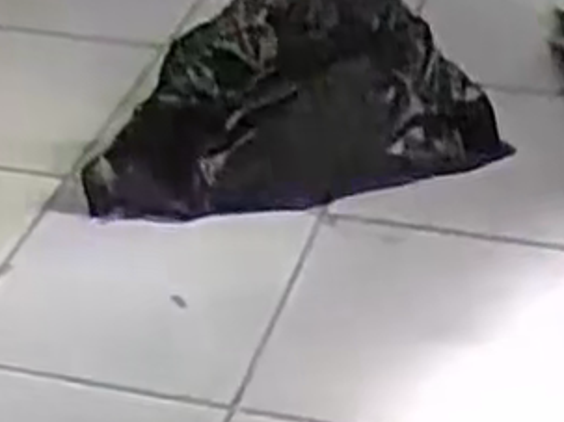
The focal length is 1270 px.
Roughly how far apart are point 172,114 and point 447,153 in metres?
0.213

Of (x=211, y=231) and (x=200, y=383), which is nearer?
(x=200, y=383)

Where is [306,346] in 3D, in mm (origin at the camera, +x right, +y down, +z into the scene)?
(16, 87, 813)

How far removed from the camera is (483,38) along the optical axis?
1136 millimetres

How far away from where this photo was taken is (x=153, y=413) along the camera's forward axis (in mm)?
795

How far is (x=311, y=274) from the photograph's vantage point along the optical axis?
2.822 ft

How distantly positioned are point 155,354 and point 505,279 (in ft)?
0.828

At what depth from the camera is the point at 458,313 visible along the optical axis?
2.798 ft

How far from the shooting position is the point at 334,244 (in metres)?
0.894

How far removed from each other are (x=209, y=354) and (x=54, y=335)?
0.104 meters

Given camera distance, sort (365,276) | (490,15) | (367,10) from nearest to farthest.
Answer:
(365,276)
(367,10)
(490,15)

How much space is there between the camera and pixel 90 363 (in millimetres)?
801

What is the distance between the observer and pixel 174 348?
811 mm

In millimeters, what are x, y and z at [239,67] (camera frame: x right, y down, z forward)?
(-33, -111, 995)

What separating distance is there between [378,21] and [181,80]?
161 millimetres

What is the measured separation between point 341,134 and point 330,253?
138mm

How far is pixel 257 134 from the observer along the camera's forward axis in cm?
98.6

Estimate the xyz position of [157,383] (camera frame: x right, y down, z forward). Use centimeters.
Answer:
(-7.7, 10.8, 78.9)

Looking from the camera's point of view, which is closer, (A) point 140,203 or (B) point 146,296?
(B) point 146,296

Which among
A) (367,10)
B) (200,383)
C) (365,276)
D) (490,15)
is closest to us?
(200,383)

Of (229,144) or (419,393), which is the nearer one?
(419,393)

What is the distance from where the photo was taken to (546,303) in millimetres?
855

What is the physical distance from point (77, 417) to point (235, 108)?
284mm
